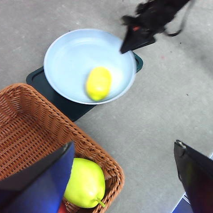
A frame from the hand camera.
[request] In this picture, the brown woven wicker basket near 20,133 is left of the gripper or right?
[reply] left
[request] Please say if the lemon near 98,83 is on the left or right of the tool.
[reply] left
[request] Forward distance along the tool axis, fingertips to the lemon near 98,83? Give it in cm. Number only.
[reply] 31.9
